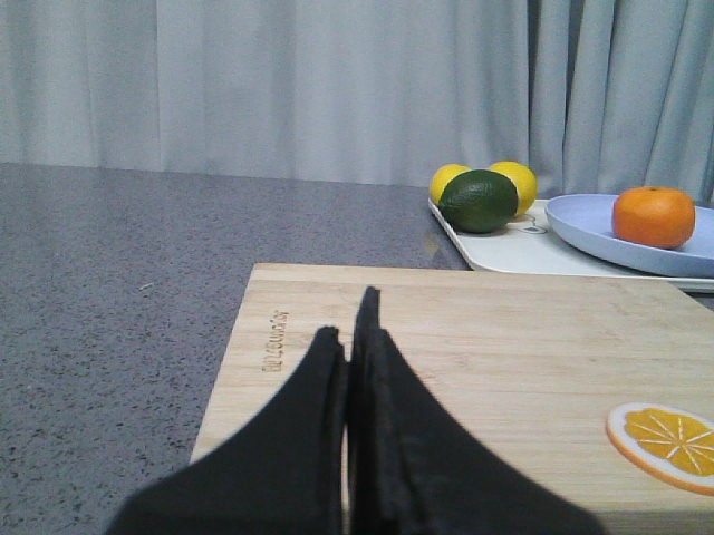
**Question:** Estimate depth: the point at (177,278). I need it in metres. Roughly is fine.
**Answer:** 0.43m.

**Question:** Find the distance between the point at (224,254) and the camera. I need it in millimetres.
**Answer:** 481mm.

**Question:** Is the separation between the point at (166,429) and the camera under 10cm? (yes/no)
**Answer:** No.

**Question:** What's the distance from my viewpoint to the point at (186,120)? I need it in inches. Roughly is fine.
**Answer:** 29in.

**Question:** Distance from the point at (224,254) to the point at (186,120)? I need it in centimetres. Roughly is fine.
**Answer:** 34cm.

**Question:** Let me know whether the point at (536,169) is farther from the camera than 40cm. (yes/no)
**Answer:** Yes.

